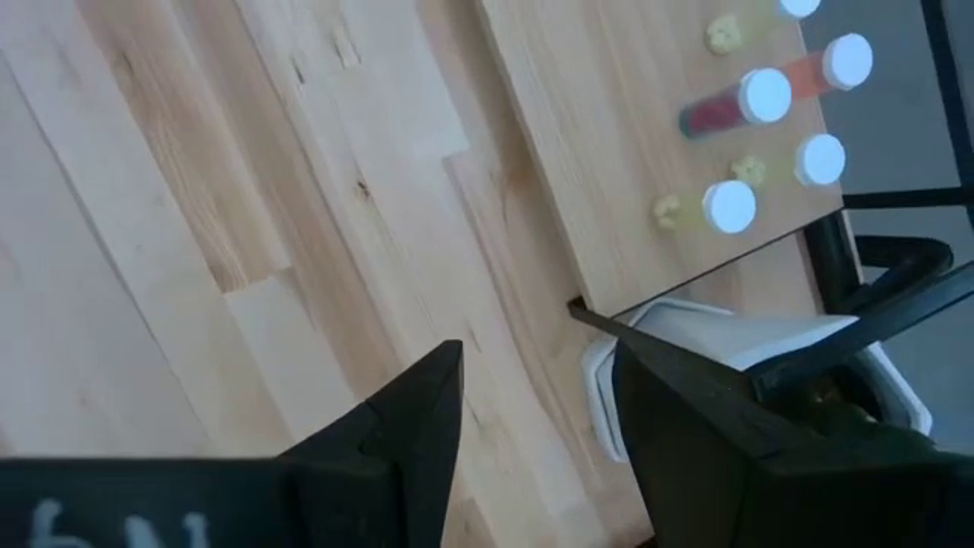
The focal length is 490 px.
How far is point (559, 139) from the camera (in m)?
0.29
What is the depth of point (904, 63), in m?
1.38
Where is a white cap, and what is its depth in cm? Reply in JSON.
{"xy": [728, 198], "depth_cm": 24.8}
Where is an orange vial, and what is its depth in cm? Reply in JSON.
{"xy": [833, 69], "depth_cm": 25.4}
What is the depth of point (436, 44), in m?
0.31
